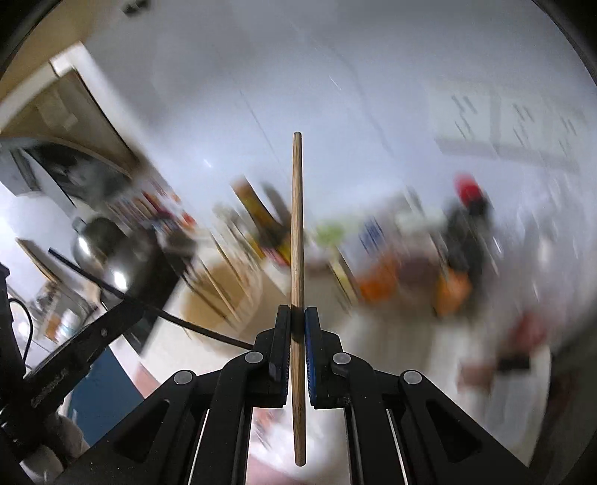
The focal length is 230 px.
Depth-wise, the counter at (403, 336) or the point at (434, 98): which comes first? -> The point at (434, 98)
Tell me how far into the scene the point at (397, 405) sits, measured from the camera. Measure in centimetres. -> 6 centimetres
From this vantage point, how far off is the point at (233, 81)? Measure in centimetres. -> 27 centimetres
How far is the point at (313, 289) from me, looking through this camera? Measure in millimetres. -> 493 millimetres
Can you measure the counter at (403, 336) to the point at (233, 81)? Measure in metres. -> 0.50 metres
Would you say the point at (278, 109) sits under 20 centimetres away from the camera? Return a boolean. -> False
